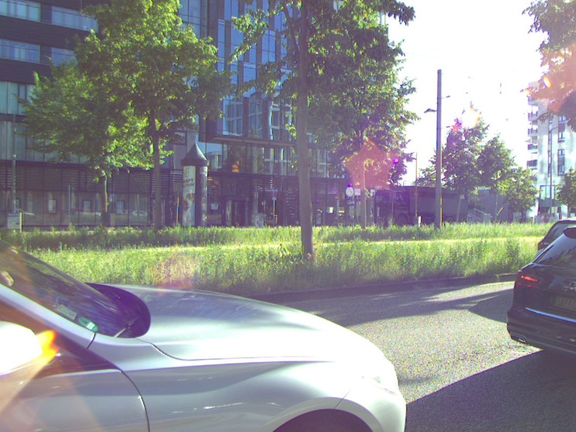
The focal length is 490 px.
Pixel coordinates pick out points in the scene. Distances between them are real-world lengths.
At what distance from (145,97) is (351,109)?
380 inches

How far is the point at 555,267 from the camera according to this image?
4407 mm

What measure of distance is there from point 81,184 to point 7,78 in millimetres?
9423

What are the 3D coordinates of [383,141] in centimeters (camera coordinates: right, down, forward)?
(475, -355, 2415)

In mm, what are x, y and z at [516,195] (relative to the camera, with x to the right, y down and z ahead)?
(22847, -2057, 48668)

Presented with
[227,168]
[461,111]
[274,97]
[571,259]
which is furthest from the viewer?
[227,168]

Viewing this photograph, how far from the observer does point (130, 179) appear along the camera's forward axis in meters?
43.4

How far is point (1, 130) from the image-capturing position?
126 feet

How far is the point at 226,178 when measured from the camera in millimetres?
55847

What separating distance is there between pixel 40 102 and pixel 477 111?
34.8 meters

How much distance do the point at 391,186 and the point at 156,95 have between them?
25.8 metres

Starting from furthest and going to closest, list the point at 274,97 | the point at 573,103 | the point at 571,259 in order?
the point at 573,103
the point at 274,97
the point at 571,259

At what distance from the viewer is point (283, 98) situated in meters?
8.79

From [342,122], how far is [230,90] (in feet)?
42.7

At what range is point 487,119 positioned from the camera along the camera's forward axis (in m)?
43.0

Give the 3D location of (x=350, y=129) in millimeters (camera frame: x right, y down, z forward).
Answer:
(2747, -3640, 21265)

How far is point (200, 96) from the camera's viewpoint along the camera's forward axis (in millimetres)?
19190

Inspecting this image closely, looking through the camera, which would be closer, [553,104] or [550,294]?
[550,294]

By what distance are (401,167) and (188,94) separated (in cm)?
2550

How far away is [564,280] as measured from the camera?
4.23m

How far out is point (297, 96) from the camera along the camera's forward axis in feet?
29.5

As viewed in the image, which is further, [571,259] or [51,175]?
[51,175]
